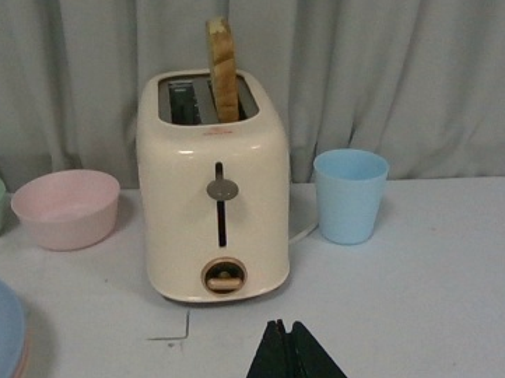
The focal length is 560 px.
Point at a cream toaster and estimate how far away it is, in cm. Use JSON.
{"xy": [211, 175], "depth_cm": 44.9}
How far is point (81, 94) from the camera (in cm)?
63.4
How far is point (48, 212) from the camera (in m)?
0.661
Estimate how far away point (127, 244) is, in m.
0.615
